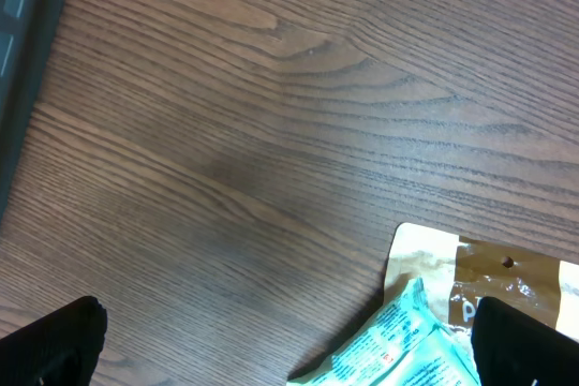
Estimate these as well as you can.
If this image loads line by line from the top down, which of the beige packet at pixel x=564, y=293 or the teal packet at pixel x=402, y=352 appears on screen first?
The beige packet.
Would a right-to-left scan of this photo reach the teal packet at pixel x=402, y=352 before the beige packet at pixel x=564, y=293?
No.
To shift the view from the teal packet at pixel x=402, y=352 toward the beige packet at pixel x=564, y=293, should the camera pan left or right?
Right.
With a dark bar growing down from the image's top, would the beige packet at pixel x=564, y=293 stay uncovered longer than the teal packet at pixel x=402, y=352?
No.
